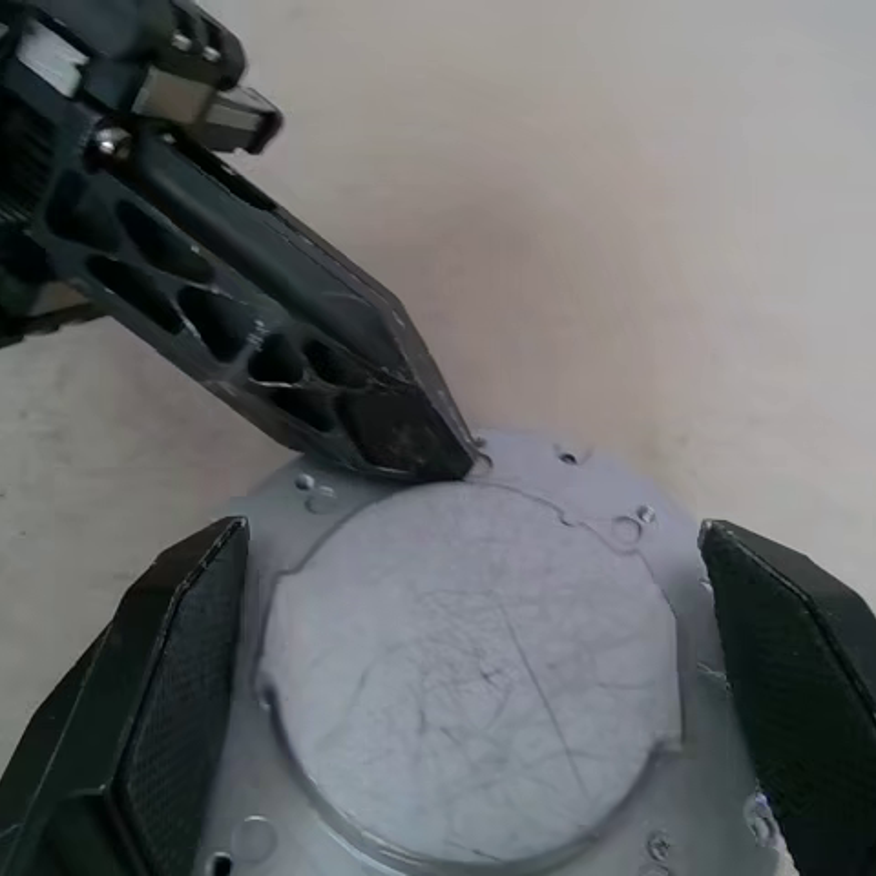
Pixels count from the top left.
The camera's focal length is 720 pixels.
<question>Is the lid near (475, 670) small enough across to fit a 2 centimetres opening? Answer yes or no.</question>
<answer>no</answer>
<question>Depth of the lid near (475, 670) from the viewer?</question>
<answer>The camera's distance to the lid near (475, 670) comes out to 8.8 centimetres.</answer>
